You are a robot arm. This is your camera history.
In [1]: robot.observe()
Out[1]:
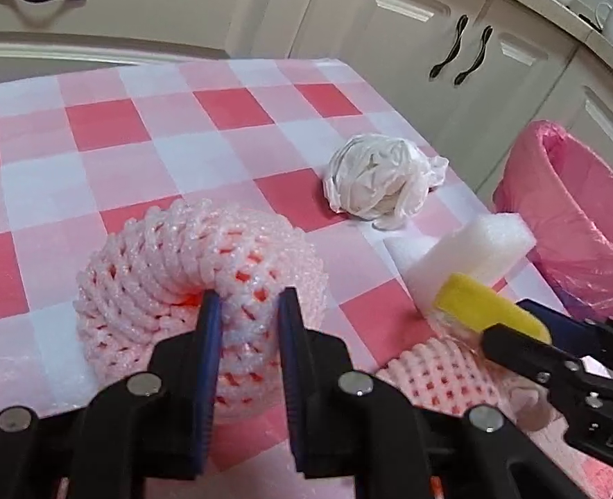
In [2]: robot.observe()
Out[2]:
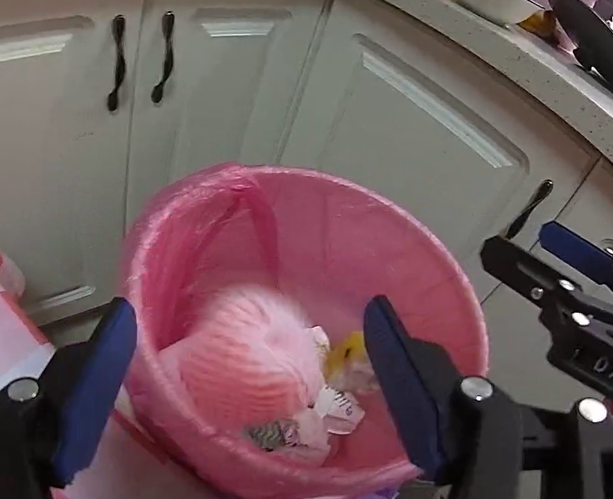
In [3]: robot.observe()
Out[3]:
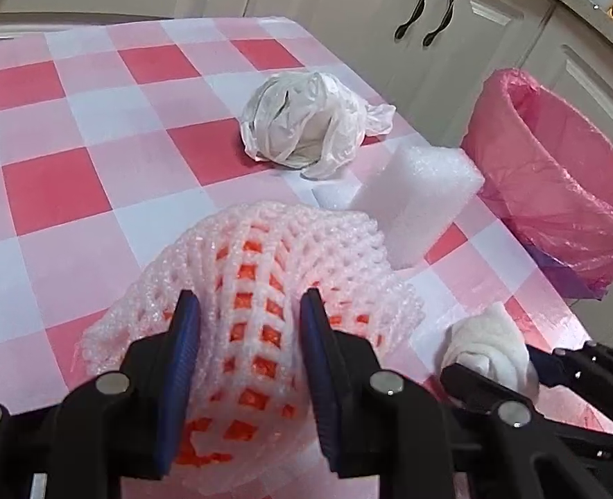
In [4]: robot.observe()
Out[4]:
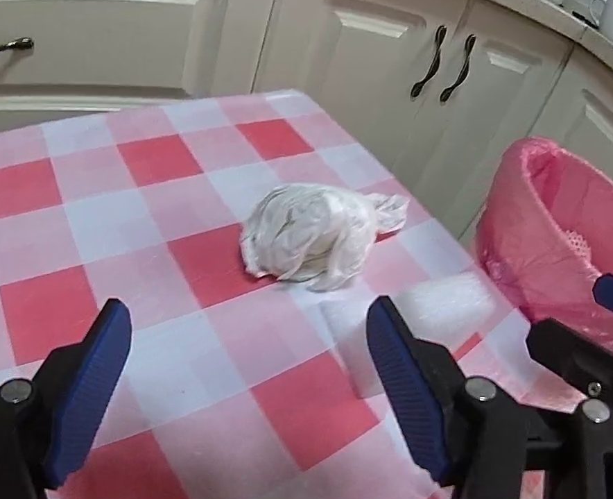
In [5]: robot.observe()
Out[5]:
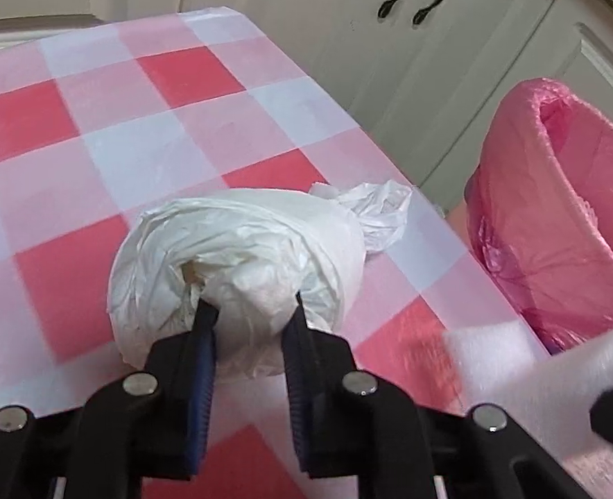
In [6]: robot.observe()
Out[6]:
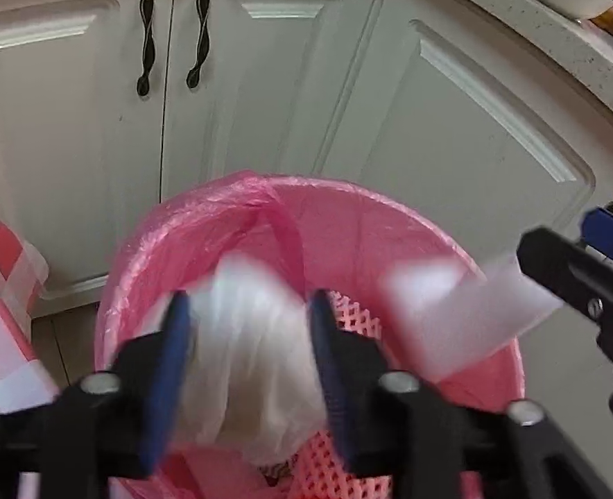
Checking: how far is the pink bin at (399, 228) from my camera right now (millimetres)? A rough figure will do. about 296 millimetres
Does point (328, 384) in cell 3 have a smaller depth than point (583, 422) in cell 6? yes
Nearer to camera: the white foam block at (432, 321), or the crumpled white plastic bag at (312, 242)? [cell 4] the white foam block
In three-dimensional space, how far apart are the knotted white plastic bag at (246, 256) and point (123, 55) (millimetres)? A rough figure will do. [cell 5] about 210 millimetres
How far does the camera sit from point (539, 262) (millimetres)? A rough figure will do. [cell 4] about 316 millimetres
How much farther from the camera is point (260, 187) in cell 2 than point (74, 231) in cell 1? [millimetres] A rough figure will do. 92 millimetres
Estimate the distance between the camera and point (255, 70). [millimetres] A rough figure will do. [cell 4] about 545 millimetres
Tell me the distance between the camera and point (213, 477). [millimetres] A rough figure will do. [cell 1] about 181 millimetres
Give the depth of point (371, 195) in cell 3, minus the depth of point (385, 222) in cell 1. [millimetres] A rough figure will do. -95 millimetres
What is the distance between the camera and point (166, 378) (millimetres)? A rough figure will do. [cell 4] about 214 millimetres
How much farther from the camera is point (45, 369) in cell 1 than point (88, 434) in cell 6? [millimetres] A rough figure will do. 113 millimetres
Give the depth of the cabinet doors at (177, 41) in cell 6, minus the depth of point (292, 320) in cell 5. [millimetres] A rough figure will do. 316 millimetres
